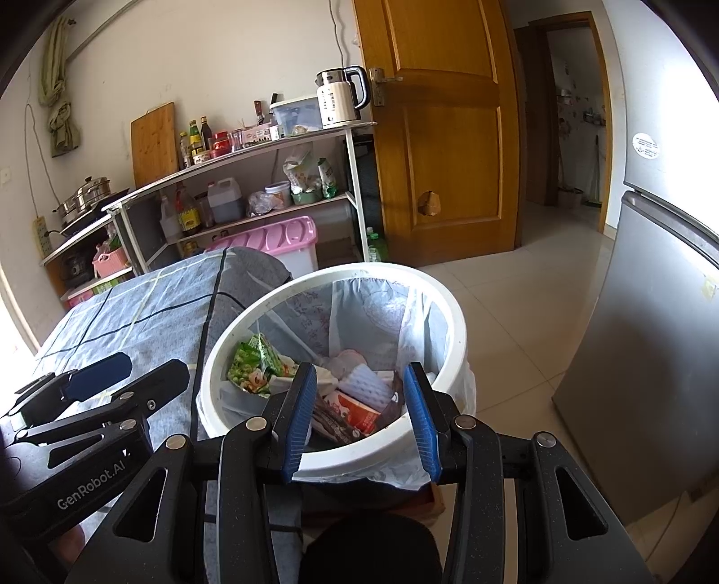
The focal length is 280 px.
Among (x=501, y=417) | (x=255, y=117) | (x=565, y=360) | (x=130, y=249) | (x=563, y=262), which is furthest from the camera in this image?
(x=563, y=262)

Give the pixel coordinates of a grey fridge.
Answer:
[652, 337]

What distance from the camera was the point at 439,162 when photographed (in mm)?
1100

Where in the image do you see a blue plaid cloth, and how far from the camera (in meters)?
[148, 306], 0.373 meters

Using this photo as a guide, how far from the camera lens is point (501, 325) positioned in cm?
95.0

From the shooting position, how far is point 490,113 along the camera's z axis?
97.3 centimetres

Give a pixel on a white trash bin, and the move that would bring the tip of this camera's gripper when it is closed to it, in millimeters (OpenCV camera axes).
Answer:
(454,310), offset (77, -30, 86)

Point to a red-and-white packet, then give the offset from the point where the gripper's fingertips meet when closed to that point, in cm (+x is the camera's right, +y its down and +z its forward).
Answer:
(360, 416), offset (0.1, 7.7, 13.2)

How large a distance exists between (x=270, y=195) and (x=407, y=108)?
2.391ft

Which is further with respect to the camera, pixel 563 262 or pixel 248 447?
pixel 563 262

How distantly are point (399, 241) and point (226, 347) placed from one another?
112.1 cm

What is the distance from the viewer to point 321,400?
0.28m

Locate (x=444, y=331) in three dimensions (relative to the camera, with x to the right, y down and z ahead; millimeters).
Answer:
(78, 26, 238)

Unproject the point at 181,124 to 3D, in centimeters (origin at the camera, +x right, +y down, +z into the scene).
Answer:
(-92.0, -93.0, 99.8)

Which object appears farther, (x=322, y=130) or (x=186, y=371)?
(x=322, y=130)

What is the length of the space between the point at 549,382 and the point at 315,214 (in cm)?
128.6

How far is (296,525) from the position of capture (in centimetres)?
20.7

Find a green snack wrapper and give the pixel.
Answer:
(252, 364)

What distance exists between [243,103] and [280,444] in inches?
60.31

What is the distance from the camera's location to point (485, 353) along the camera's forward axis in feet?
2.81

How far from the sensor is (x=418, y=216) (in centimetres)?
123.0

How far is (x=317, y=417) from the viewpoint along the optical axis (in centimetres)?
25.2

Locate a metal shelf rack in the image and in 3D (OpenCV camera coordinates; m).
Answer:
[270, 162], at (-0.451, -0.723, 1.250)
